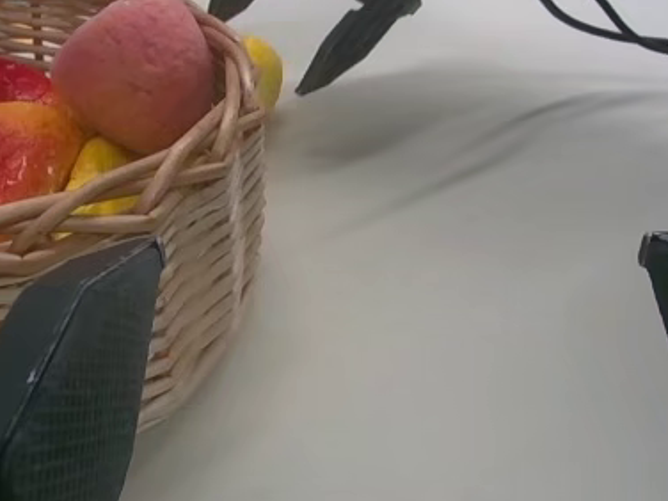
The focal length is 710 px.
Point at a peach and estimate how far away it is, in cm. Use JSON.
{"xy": [134, 71], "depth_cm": 24.5}
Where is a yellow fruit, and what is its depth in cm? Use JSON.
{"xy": [267, 63], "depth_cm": 37.2}
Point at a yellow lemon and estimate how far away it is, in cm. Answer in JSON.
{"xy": [102, 148], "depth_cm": 25.0}
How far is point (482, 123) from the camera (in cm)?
42.2
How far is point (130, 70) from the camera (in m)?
0.245
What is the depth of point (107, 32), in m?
0.248
